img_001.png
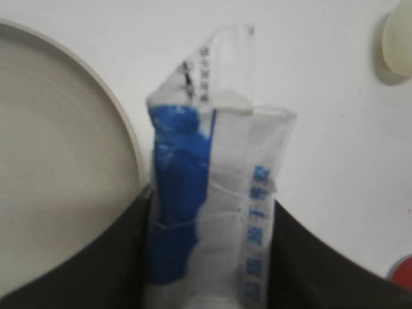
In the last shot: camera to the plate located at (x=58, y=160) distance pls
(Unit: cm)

17.7

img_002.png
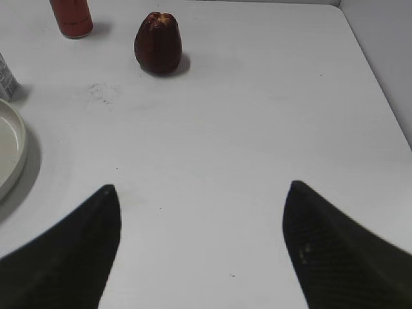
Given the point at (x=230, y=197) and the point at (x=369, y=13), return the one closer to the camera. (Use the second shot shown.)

point at (x=230, y=197)

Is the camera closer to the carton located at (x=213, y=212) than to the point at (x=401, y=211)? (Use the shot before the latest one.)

yes

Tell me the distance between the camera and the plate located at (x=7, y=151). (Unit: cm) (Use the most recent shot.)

36.8

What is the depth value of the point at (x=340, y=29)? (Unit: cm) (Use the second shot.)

54.9

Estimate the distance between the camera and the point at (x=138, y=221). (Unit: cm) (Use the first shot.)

9.0

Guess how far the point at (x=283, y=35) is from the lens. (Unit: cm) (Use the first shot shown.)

20.2

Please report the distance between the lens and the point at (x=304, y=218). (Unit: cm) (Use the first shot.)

19.0

